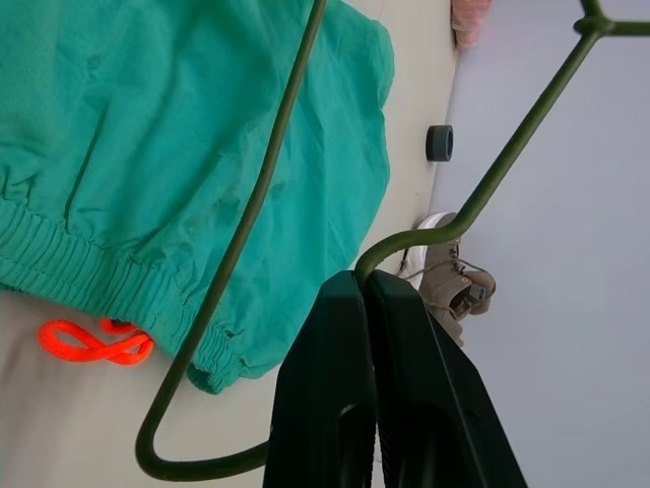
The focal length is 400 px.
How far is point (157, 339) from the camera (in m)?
0.17
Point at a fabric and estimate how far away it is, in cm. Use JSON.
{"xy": [138, 104], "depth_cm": 17.2}
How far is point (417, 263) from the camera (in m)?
0.60
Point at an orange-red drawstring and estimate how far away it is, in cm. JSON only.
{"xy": [118, 353], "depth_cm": 16.2}
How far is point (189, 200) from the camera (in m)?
0.19
